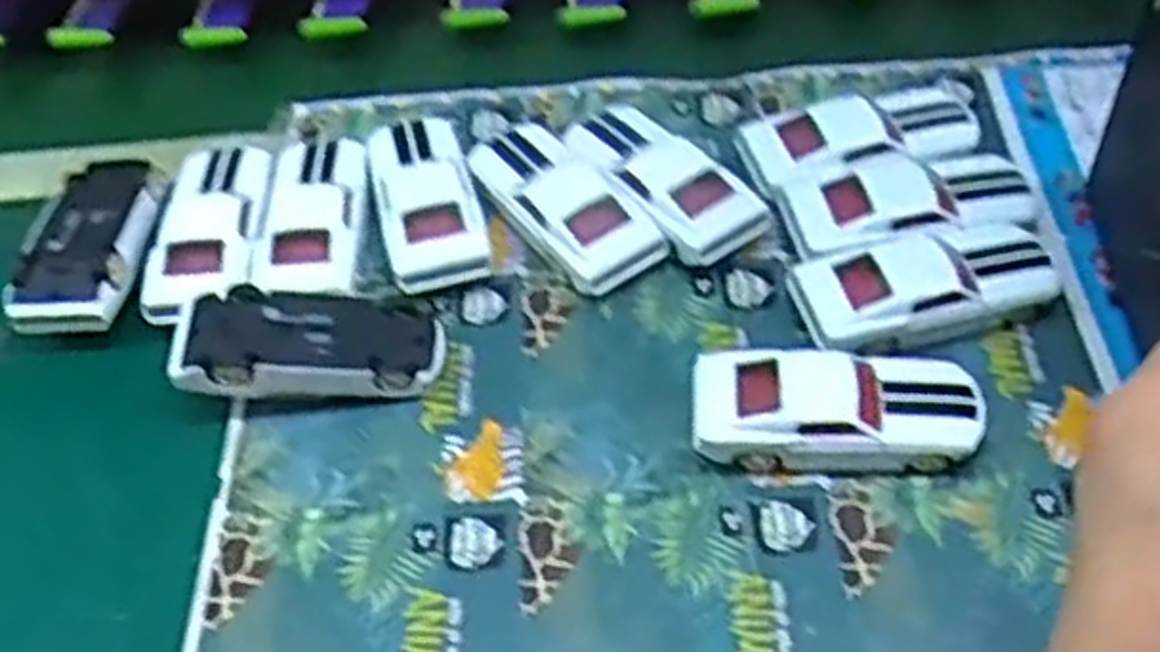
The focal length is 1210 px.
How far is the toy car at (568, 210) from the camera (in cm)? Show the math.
Edges: (492, 138), (637, 276)
Actual size ~ 11.1 cm
Size in the image = sqrt((637 - 492)**2 + (276 - 138)**2) = 200 px
Depth = focal length * actual size / size in the image = 1210 * 11.1 / 200 = 67.2 cm
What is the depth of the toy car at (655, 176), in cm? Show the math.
Edges: (601, 110), (740, 248)
Actual size ~ 11.0 cm
Size in the image = sqrt((740 - 601)**2 + (248 - 110)**2) = 196 px
Depth = focal length * actual size / size in the image = 1210 * 11.0 / 196 = 67.9 cm
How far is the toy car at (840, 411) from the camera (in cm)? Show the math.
Edges: (692, 410), (987, 410)
Actual size ~ 13.7 cm
Size in the image = 987 - 692 = 295 px
Depth = focal length * actual size / size in the image = 1210 * 13.7 / 295 = 56.2 cm
